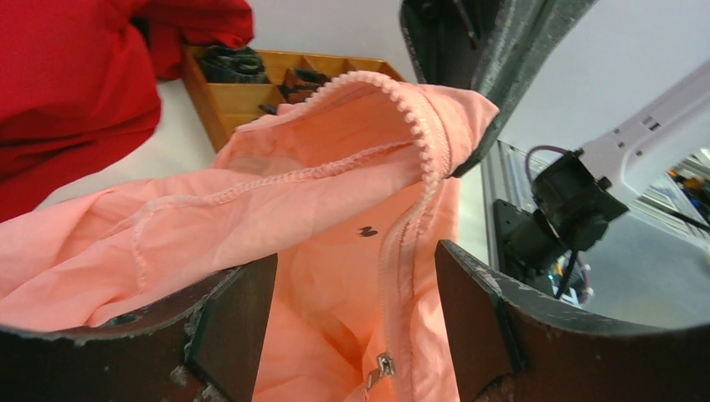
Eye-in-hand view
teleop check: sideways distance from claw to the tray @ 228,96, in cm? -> 15.6cm left
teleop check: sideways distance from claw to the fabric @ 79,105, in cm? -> 20.4cm left
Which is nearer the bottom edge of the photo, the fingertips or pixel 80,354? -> pixel 80,354
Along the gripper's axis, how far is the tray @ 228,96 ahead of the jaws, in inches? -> 11.6in
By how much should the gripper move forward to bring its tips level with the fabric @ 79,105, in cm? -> 14.4cm
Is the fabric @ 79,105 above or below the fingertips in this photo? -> above
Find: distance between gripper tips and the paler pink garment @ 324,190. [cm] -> 4.6cm
